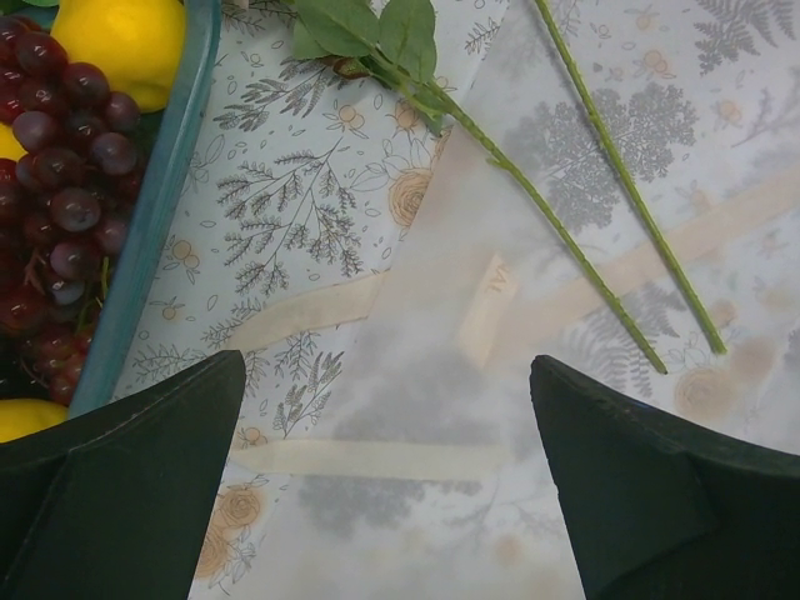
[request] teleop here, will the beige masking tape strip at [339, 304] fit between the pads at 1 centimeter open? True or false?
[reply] False.
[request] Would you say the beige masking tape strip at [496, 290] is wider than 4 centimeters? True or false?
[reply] False.
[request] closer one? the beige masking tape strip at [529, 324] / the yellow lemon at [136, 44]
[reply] The yellow lemon.
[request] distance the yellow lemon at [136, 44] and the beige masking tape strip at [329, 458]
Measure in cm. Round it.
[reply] Approx. 27 centimeters.
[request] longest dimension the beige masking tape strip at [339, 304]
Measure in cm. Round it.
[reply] Approx. 10 centimeters.
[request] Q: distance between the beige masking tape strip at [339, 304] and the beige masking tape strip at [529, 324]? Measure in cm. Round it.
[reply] Approx. 13 centimeters.
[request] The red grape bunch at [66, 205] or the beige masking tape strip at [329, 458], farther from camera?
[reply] The beige masking tape strip.
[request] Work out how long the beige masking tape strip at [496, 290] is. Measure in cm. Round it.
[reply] Approx. 6 centimeters.
